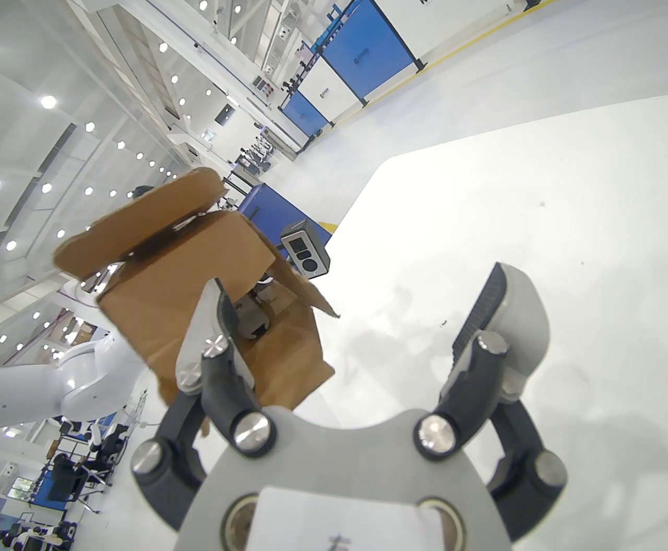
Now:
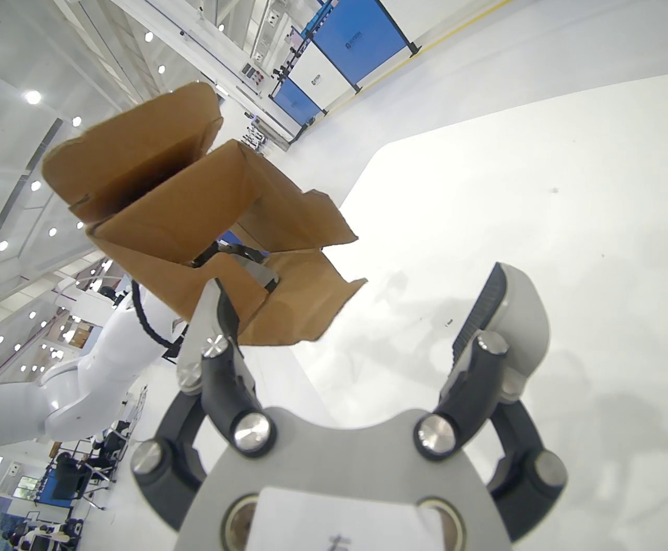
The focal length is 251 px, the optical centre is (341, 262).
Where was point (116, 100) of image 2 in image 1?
[130, 108]
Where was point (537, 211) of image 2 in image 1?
[530, 223]
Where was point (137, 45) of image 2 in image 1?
[152, 55]
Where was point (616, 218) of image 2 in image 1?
[602, 231]
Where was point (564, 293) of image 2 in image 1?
[553, 300]
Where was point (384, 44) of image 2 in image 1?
[391, 60]
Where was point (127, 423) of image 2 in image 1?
[125, 427]
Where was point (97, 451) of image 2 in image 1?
[94, 453]
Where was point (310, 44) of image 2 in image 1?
[319, 58]
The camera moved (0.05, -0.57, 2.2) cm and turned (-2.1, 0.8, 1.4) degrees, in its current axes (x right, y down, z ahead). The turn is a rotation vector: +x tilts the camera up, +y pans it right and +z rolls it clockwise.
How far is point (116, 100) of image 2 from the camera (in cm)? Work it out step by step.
In image 1: (130, 108)
Lens distortion: too large to triangulate
Depth by eye ≈ 441.6 cm
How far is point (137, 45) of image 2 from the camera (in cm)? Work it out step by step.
In image 1: (152, 55)
Lens distortion: too large to triangulate
Depth by eye ≈ 385.0 cm
